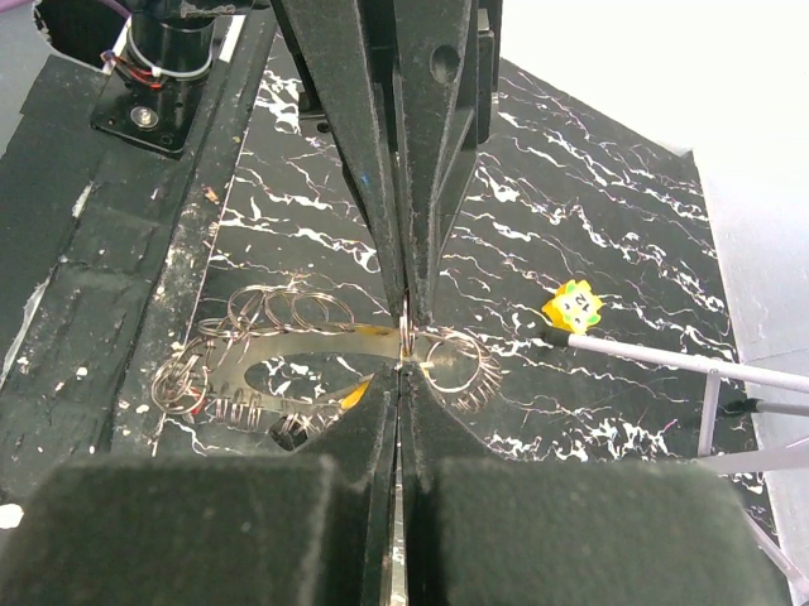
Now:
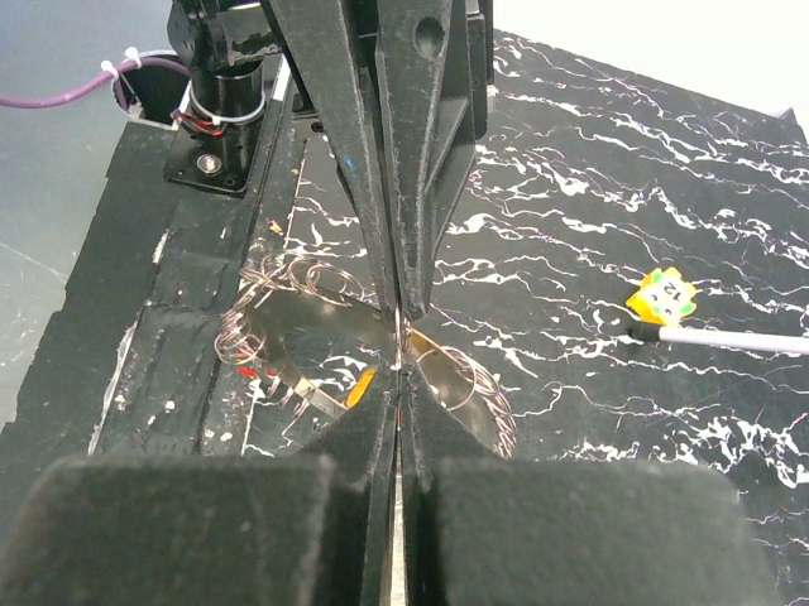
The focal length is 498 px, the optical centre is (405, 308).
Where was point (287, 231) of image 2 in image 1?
[224, 201]
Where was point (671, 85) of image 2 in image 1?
[598, 112]
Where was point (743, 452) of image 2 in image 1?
[625, 450]
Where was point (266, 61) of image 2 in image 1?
[219, 19]
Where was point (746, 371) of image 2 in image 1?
[634, 379]
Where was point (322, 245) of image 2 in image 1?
[261, 220]
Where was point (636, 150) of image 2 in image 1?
[563, 168]
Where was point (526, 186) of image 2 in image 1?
hidden
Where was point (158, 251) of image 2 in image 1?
[79, 204]
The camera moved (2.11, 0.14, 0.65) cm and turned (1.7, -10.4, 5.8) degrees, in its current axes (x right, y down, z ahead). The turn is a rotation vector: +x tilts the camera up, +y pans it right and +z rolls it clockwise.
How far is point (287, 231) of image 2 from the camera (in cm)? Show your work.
Match in image 1: (224, 201)
Lens distortion: small
Corrected for the turn = (224, 201) rotated by (-1.7, 10.4, -5.8) degrees = (313, 235)
Disparity in x = 313 − 287 = 26 px
Pixels from centre = 313 − 405 = -92 px
Depth = (focal length × move right − pixels from centre × move ahead) / disparity = (498 × 2.11 − (-92) × 0.65) / 26 = (1050.78 − (-59.8)) / 26 = 1110.58 / 26 = 42.7 cm
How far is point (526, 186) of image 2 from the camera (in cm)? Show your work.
Match in image 1: hidden, so can't triangulate
Depth ≈ 53.4 cm
